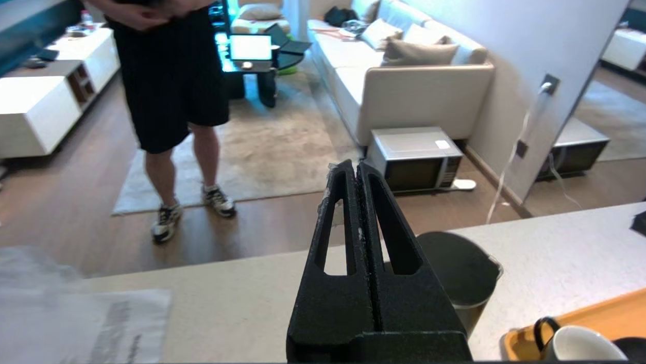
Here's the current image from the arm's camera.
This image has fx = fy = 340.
Which is closer: point 591,327, point 473,42? Answer: Point 591,327
How far back from the lens is point 293,208? (in metres) Answer: 2.01 m
Estimate depth: point 525,247. (in metres) Answer: 0.69 m
camera to point 52,81 distance pls
(in metres) Answer: 2.38 m
Does point 417,14 lie farther from the camera than point 94,26? (yes/no) Answer: No
